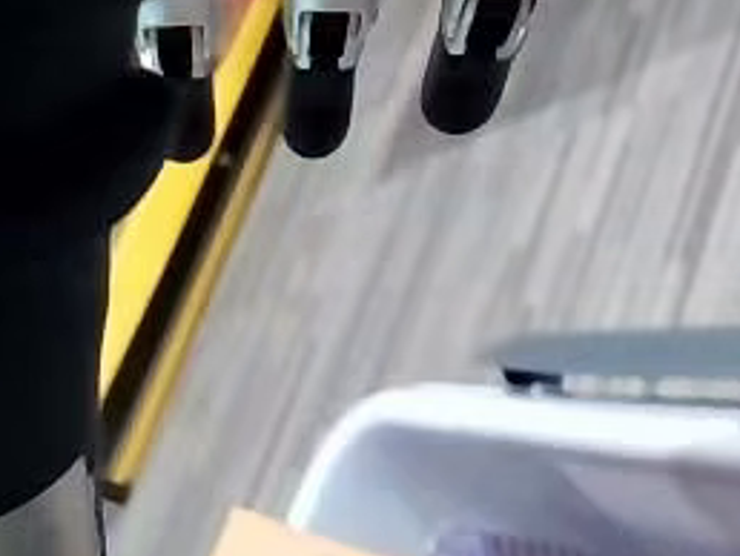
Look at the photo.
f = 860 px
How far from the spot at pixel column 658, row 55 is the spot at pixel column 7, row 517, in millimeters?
1160 millimeters or so.
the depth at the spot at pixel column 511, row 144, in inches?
Roughly 51 inches from the viewpoint.
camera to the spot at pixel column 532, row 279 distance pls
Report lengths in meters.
Roughly 1.11 meters from the viewpoint.
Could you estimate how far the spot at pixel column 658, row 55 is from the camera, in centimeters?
Its depth is about 114 centimeters.
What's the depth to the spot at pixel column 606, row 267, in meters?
1.02 meters or so.
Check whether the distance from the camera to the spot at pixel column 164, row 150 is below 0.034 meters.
No
